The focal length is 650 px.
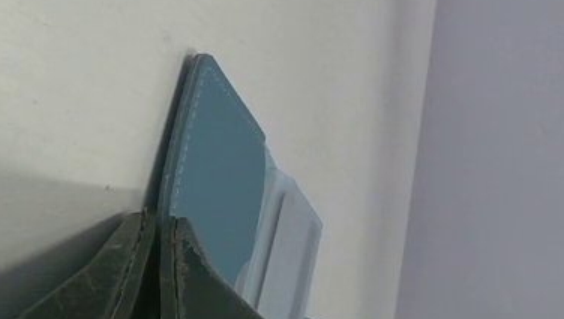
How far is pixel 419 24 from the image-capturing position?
0.657 metres

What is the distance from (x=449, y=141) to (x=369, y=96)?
0.392m

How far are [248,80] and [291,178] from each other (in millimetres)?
63

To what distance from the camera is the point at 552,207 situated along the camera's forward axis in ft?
2.503

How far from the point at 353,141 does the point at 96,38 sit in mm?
285

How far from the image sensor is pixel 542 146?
0.775m

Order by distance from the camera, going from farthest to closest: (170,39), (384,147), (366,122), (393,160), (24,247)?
(393,160) > (384,147) > (366,122) > (170,39) > (24,247)

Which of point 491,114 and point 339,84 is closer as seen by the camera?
point 339,84

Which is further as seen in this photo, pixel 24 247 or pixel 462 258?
pixel 462 258

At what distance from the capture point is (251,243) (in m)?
0.222

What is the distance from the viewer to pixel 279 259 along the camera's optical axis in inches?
10.18

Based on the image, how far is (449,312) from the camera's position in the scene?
0.776m

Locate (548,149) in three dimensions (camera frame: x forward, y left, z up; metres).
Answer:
(0.772, -0.291, 0.012)

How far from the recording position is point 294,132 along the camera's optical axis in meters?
0.275

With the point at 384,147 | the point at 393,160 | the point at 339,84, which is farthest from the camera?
the point at 393,160

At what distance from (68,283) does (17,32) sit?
0.140 ft

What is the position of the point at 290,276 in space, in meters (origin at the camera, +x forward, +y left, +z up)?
(0.278, -0.003, -0.049)

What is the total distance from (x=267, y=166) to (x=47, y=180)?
0.124 m

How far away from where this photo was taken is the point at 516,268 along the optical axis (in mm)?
764

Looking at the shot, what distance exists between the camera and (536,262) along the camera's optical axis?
760 millimetres

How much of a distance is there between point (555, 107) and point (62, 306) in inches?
30.30

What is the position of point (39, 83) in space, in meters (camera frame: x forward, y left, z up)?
(0.111, 0.043, 0.014)

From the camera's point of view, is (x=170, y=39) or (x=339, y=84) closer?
(x=170, y=39)
